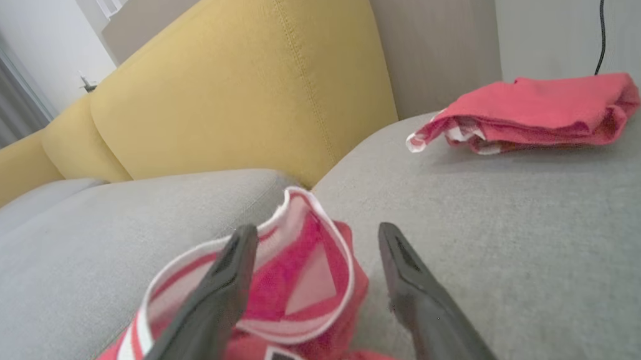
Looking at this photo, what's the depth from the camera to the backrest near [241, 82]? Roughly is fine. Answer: That's 59 cm.
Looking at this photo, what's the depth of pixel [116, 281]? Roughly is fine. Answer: That's 39 cm.
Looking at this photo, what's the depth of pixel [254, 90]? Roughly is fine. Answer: That's 58 cm.
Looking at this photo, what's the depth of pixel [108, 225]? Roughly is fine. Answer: That's 56 cm.
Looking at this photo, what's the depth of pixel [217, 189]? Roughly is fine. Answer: That's 55 cm.
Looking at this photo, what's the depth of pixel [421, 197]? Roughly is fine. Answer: That's 26 cm.
